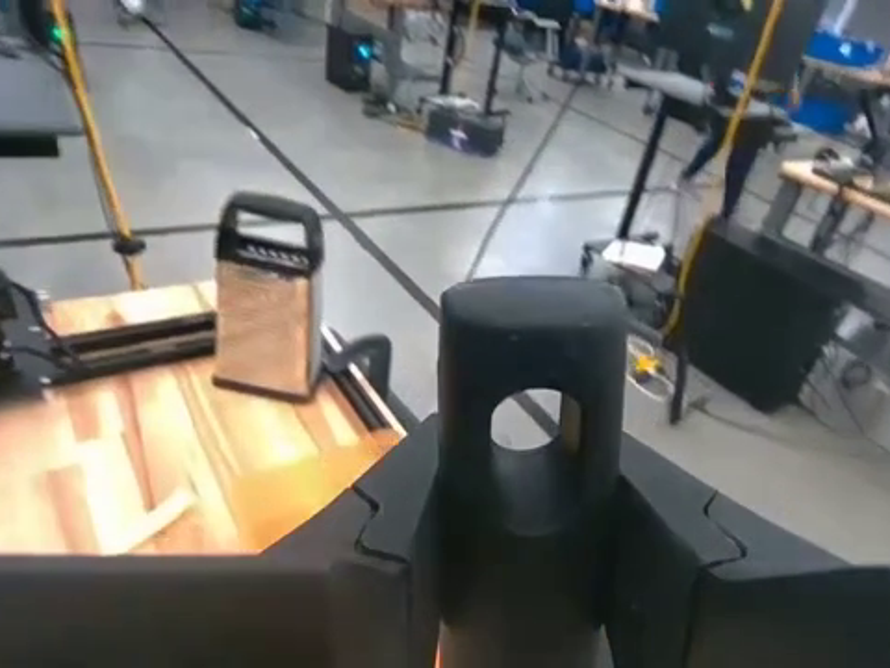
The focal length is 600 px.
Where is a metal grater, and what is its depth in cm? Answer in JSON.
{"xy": [269, 286], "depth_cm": 68.0}
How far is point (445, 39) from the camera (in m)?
4.858
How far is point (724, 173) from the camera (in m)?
2.358
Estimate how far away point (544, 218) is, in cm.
376.5
